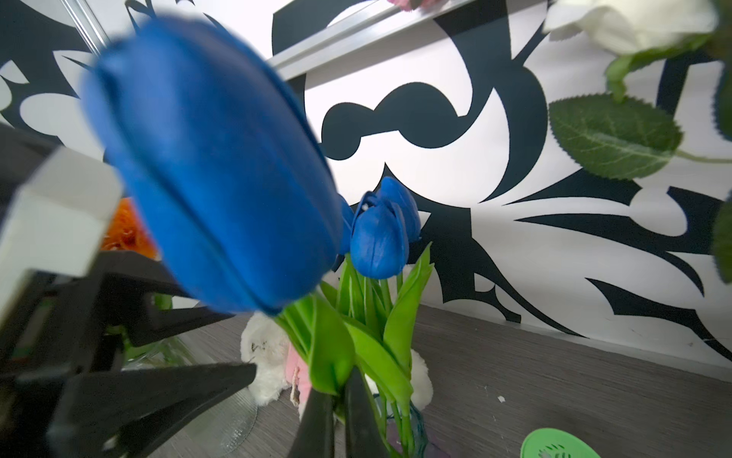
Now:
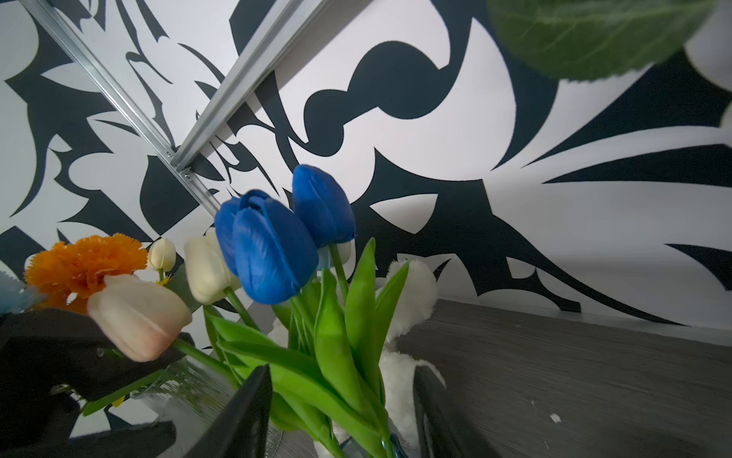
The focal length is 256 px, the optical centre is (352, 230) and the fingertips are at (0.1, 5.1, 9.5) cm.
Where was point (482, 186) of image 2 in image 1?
[469, 214]
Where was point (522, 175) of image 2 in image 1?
[501, 211]
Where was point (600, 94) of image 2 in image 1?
[565, 165]
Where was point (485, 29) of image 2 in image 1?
[500, 98]
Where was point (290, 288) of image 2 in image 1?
[398, 269]
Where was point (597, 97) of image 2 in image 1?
[563, 167]
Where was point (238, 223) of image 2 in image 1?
[373, 215]
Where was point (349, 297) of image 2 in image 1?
[410, 287]
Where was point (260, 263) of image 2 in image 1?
[384, 248]
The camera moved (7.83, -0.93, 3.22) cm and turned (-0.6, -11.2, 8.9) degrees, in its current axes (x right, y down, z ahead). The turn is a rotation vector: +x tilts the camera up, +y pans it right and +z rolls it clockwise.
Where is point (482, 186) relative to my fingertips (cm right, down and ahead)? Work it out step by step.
Same point in image 1: (469, 214)
Lens distortion: small
With the camera's turn undone = (469, 214) rotated by (0.6, 11.2, -8.9) degrees = (532, 185)
Shift in x = 532 - 482 = 50 px
Pixels from centre = 532 - 352 = 180 px
Depth = (focal length · move right - pixels from centre · move ahead) / shift = (256 · 7.83 - 180 · 3.22) / 50 = (2004.48 - 579.6) / 50 = 1424.88 / 50 = 28.5 cm
Right of the camera ≈ 14.6 cm
Down from the camera ≈ -4.5 cm
From the fingertips = (right, down, depth) - fingertips = (14.6, -4.5, 28.5) - (0.1, 5.1, 9.5) = (14.5, -9.6, 19.0) cm
Between the fingers? no
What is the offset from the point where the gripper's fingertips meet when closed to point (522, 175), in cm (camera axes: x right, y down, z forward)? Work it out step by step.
Same point in image 1: (501, 211)
Lens distortion: small
With the camera's turn undone = (501, 211) rotated by (0.6, 11.2, -8.9) degrees = (572, 175)
Shift in x = 572 - 522 = 50 px
Pixels from centre = 572 - 352 = 220 px
Depth = (focal length · move right - pixels from centre · move ahead) / shift = (256 · 7.83 - 220 · 3.22) / 50 = (2004.48 - 708.4) / 50 = 1296.08 / 50 = 25.9 cm
Right of the camera ≈ 17.3 cm
Down from the camera ≈ -5.2 cm
From the fingertips = (right, down, depth) - fingertips = (17.3, -5.2, 25.9) - (0.1, 5.1, 9.5) = (17.2, -10.3, 16.4) cm
Between the fingers? no
